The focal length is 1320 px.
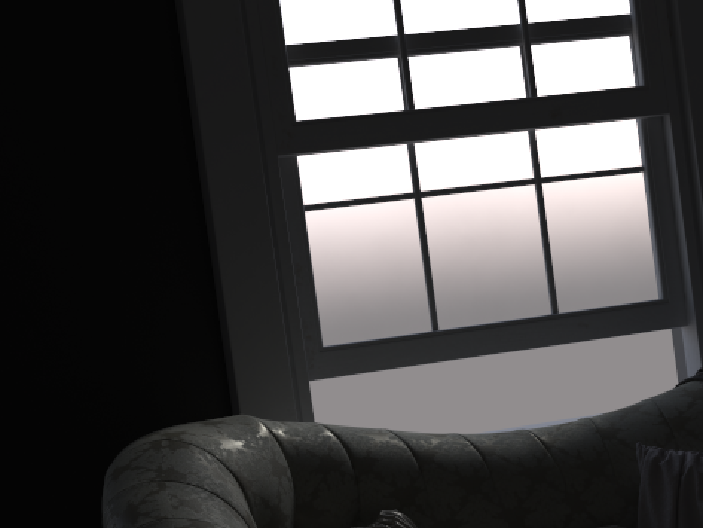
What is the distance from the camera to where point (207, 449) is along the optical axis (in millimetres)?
3187

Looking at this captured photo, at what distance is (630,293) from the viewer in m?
4.57

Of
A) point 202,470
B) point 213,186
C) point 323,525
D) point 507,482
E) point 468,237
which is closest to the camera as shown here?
point 202,470

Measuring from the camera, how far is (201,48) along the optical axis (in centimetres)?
414

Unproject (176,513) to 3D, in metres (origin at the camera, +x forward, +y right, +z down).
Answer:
(2.74, -0.37, 0.53)

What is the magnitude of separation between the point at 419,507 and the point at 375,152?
1.29m

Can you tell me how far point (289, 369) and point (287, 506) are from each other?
83 cm

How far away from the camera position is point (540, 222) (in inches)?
177

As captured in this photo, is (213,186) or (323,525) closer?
(323,525)

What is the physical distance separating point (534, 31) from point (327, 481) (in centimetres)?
180

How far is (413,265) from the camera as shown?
14.4 ft

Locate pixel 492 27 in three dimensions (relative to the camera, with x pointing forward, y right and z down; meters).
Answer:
(4.46, 0.46, -0.77)

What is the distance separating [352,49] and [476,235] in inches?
28.7

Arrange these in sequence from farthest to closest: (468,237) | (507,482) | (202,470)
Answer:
(468,237), (507,482), (202,470)

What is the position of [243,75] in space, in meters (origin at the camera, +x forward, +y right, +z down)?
(4.16, -0.34, -0.58)

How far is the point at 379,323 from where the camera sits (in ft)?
14.2

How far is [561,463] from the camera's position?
149 inches

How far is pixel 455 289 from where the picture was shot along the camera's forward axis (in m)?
4.40

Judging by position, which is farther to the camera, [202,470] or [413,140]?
[413,140]

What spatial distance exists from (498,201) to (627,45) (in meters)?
0.69

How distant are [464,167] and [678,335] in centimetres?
115

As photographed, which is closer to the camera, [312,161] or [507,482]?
[507,482]

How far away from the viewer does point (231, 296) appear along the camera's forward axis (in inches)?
161
